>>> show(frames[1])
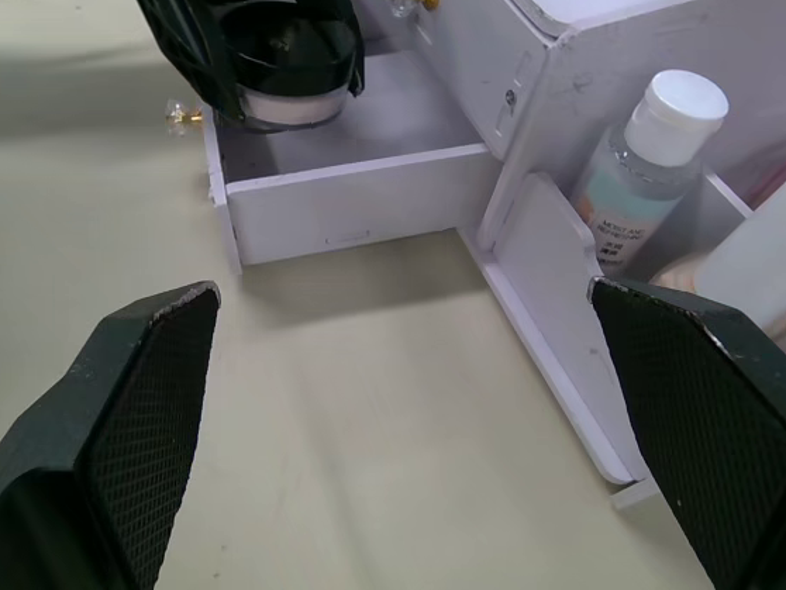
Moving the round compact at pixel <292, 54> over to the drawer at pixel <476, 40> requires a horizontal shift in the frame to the right.
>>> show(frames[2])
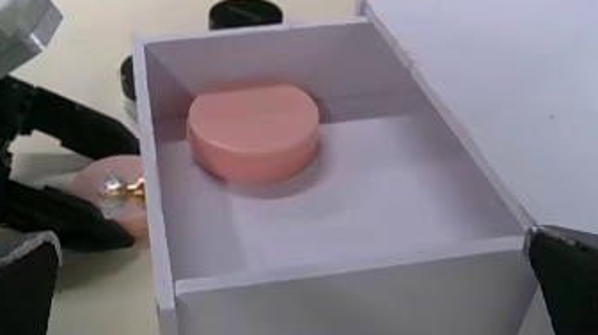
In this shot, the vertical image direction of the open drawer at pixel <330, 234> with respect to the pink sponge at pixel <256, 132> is down.
